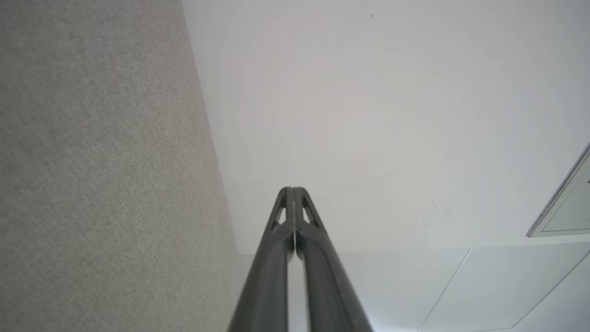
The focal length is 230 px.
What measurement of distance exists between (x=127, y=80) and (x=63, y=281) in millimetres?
163

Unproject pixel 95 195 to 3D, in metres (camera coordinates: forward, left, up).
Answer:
(0.164, 0.146, -0.028)

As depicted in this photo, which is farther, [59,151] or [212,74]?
[212,74]

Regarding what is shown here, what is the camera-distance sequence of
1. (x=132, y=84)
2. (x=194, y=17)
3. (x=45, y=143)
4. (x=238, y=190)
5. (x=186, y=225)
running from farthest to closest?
(x=238, y=190) > (x=194, y=17) > (x=186, y=225) > (x=132, y=84) > (x=45, y=143)

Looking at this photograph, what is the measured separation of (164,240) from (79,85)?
166 mm

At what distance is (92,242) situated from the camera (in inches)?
6.32

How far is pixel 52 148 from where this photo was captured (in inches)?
5.33

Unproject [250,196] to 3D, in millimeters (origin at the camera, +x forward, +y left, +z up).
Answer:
(717, 137, -123)

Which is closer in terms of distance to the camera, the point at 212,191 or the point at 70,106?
the point at 70,106

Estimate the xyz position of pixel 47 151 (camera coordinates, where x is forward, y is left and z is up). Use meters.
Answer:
(0.132, 0.150, 0.003)

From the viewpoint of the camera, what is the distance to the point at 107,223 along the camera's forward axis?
6.81 inches

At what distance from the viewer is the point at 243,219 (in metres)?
0.771

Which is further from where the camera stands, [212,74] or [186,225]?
[212,74]

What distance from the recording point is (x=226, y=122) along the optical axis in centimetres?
59.6

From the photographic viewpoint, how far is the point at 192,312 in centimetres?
30.0

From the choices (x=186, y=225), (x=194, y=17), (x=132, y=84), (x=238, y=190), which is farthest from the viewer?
(x=238, y=190)

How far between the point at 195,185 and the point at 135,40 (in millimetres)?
186

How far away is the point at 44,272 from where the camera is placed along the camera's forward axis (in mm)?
128

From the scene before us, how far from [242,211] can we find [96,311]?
23.54 inches

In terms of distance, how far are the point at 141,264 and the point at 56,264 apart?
80 millimetres

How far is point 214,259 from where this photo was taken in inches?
14.99

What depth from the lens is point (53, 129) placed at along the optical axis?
5.36 inches

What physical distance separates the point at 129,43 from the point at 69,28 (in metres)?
0.061
